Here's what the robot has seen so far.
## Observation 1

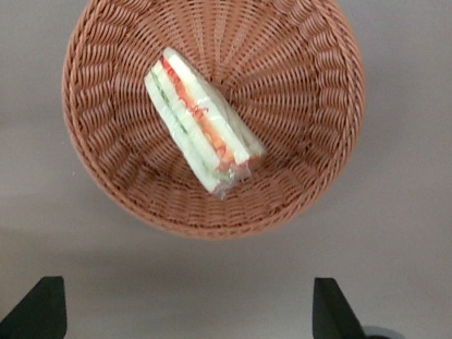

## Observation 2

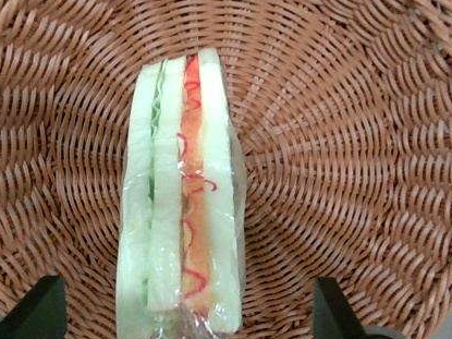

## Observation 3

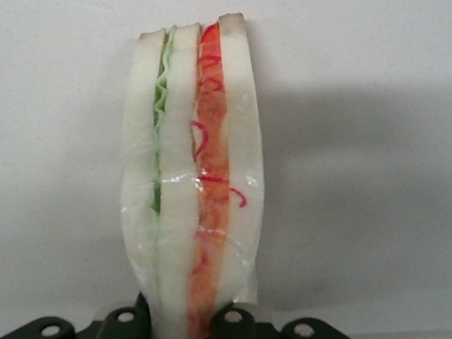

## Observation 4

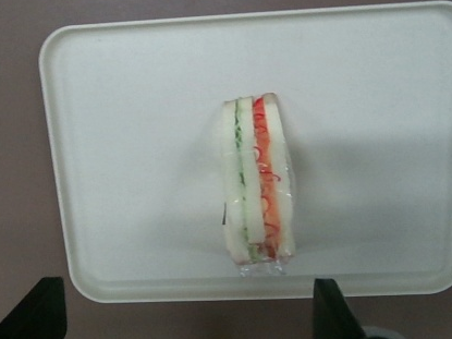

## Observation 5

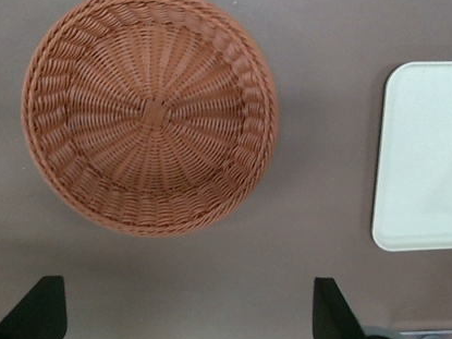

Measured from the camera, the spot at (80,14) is 17.2 inches away.
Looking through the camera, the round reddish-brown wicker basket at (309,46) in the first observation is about 16.6 inches away.
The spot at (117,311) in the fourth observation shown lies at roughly 17.3 inches from the camera.
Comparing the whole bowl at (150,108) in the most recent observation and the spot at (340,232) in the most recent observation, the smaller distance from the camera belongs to the whole bowl at (150,108) in the most recent observation.
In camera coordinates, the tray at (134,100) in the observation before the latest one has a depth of 15.0 inches.
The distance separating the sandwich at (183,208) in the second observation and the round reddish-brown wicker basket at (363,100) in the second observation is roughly 5.3 inches.
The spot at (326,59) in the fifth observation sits 20.6 inches from the camera.
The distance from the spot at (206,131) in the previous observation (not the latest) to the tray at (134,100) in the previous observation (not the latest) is 2.8 inches.
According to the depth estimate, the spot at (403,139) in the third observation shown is 8.1 inches from the camera.
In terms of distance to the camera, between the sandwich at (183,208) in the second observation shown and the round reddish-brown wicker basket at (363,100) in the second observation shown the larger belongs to the round reddish-brown wicker basket.
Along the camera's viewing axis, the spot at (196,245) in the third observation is 5.4 inches out.
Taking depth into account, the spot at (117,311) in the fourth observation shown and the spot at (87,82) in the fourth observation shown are 9.1 inches apart.
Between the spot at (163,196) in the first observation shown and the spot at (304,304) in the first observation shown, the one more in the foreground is the spot at (163,196) in the first observation shown.
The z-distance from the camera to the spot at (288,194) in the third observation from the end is 8.5 inches.
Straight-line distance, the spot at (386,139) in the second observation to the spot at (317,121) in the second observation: 1.7 inches.
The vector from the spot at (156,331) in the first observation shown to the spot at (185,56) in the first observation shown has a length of 14.5 inches.
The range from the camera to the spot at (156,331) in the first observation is 22.7 inches.
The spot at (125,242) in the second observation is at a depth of 6.9 inches.
